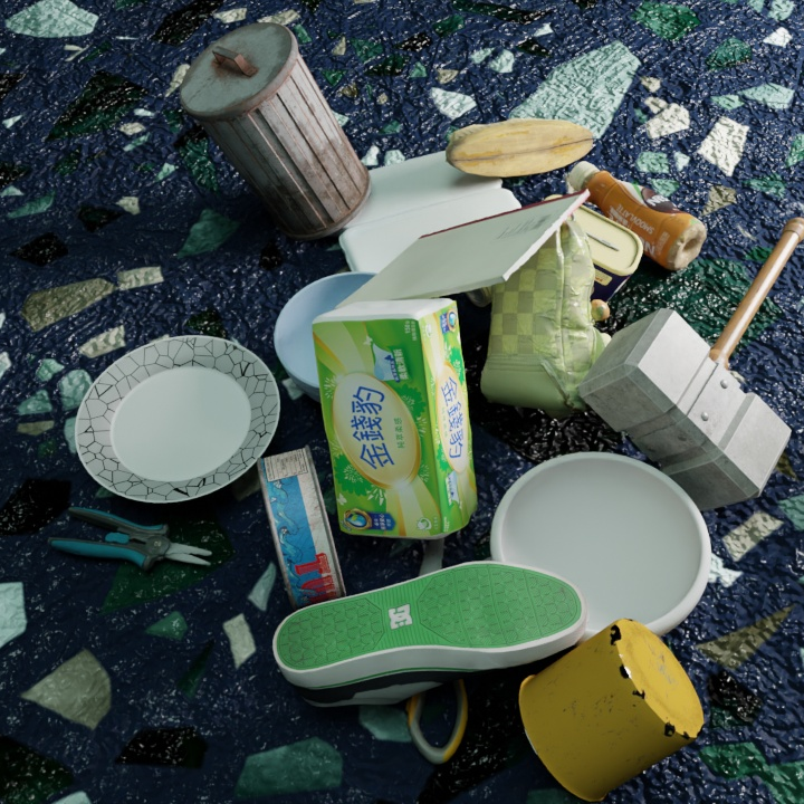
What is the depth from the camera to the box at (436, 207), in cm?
114.7
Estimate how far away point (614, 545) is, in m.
0.818
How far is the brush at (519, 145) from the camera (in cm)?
116.3
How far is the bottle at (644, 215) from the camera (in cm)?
110.7
